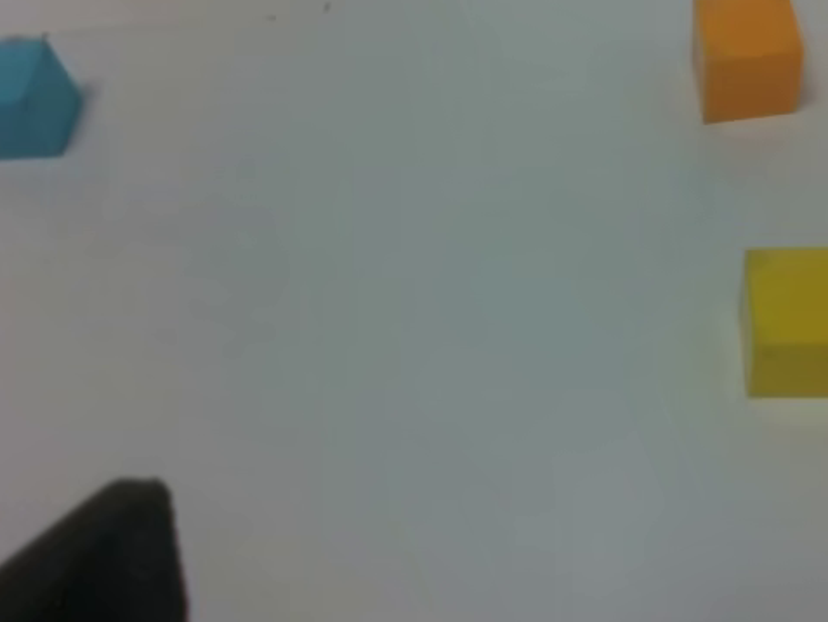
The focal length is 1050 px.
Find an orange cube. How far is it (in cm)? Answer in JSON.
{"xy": [749, 52], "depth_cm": 41.9}
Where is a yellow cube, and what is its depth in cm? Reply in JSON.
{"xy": [808, 322], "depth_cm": 34.2}
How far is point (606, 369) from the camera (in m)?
0.377
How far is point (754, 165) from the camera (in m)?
0.431
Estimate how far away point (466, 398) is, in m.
0.374
